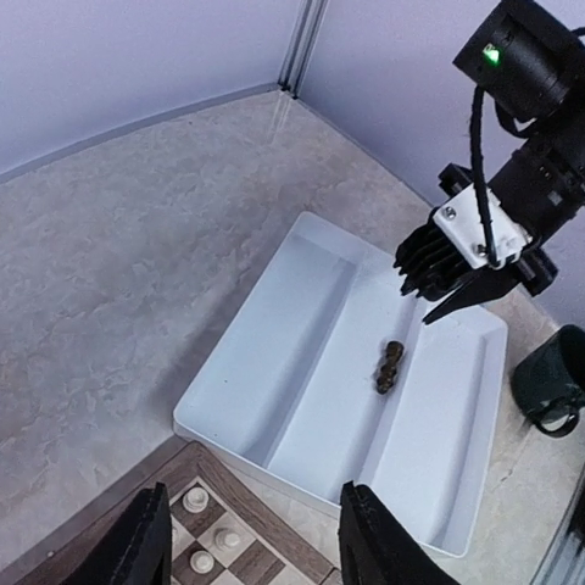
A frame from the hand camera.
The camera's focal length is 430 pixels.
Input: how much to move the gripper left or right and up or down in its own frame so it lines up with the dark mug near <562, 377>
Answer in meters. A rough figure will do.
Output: The sideways and vertical offset from the gripper's axis to the dark mug near <562, 377> is 0.31 meters right and 0.14 meters down.
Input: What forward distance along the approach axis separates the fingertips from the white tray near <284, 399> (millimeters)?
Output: 224 millimeters more.
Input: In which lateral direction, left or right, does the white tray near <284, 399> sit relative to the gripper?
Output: Right, judging by the image.
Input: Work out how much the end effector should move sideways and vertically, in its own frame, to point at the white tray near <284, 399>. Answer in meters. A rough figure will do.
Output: It's 0.03 meters right and 0.15 meters down in the gripper's frame.
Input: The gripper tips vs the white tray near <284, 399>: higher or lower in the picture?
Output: The gripper tips are lower in the picture.
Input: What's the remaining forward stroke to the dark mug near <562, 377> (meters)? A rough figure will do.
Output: I'd say 0.21 meters.
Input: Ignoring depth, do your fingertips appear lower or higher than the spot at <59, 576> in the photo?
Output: In the photo, the fingertips appear higher than the spot at <59, 576>.
